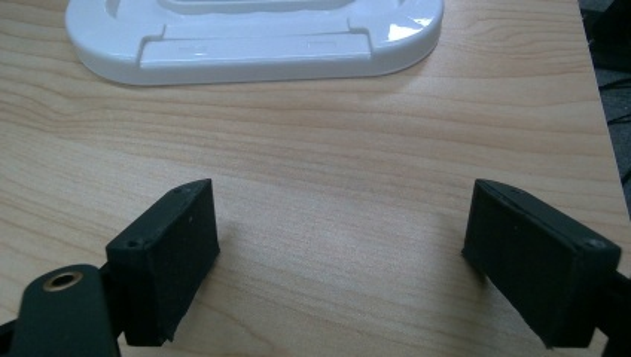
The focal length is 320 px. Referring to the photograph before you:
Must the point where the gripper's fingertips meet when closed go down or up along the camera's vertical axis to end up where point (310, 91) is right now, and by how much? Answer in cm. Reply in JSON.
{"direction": "up", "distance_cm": 4.2}

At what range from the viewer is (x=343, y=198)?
0.11m

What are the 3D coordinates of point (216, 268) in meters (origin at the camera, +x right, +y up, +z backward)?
(-0.030, -0.028, -0.099)

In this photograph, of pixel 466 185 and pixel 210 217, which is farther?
pixel 466 185

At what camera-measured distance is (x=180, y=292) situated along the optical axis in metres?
0.07

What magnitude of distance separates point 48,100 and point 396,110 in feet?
0.47

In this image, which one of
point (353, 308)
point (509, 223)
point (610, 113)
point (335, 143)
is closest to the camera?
point (509, 223)

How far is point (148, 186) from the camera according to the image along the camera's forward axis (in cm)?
11.3

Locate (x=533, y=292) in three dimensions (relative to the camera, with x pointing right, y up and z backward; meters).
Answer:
(0.046, -0.024, -0.067)

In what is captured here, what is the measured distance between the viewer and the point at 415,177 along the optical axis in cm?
11.4

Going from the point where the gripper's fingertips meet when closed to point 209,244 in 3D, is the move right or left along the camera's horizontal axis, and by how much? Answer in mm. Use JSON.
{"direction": "left", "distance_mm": 36}

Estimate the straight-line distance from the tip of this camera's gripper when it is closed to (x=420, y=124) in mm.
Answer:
44

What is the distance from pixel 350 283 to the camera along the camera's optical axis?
0.318 feet

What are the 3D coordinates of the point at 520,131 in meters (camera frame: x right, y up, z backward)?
(0.079, 0.018, -0.124)

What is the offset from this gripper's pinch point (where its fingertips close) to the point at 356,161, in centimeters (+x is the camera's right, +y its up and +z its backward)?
(0.6, 1.3, -0.5)

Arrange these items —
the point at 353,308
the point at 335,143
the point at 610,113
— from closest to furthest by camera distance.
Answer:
the point at 353,308 < the point at 335,143 < the point at 610,113

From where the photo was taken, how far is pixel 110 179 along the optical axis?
0.11m

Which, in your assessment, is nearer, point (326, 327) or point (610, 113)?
point (326, 327)

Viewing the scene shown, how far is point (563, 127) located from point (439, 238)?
7.2 centimetres

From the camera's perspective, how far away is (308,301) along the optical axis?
0.10m

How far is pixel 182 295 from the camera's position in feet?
0.22

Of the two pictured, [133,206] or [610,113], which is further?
[610,113]

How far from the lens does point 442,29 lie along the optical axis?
153 millimetres

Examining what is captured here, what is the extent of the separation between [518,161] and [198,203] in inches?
4.35

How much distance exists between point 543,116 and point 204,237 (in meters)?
0.13

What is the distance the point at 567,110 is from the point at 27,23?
24.6 centimetres

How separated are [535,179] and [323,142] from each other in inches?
3.01
